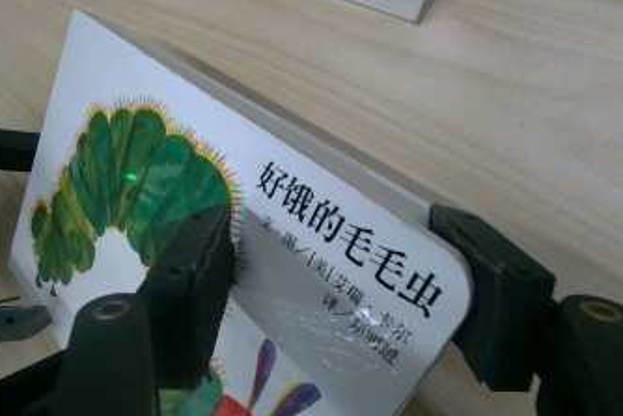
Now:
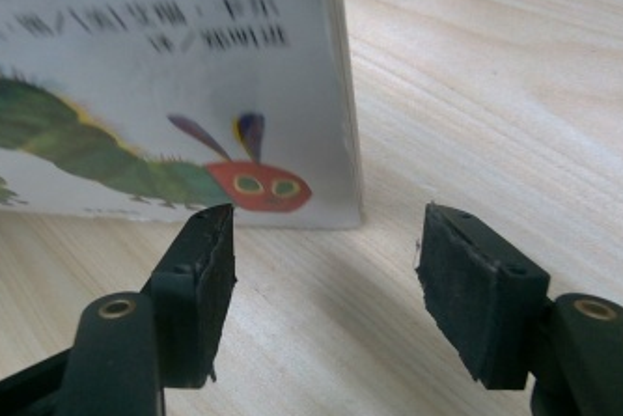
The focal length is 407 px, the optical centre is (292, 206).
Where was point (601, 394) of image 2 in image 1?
on the gripper
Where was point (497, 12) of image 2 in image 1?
[523, 51]
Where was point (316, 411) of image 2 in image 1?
out of view
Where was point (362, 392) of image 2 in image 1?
out of view
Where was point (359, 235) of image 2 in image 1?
hidden
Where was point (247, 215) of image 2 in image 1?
hidden
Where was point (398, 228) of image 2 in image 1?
hidden
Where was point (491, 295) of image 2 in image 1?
on the gripper
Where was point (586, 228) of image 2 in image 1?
out of view
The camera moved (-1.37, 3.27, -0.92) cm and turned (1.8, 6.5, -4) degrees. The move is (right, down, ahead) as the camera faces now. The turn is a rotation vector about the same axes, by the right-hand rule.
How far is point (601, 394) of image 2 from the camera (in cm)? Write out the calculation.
Same point in image 1: it moves with the camera, so can't triangulate
Depth by eye ≈ 5.0 cm
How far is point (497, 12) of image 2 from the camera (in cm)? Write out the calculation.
Same point in image 1: (523, 51)
Lens distortion: small
With the camera's turn undone = (523, 51) rotated by (-1.8, -6.5, 4) degrees = (472, 87)
Disparity in y = 87 - 12 = 75 px
Pixels from centre = 87 - 206 = -119 px
Depth = (focal length × move down - pixels from centre × move ahead) / disparity = (407 × 3.27 - (-119) × (-0.92)) / 75 = (1330.89 - 109.48) / 75 = 1221.41 / 75 = 16.3 cm
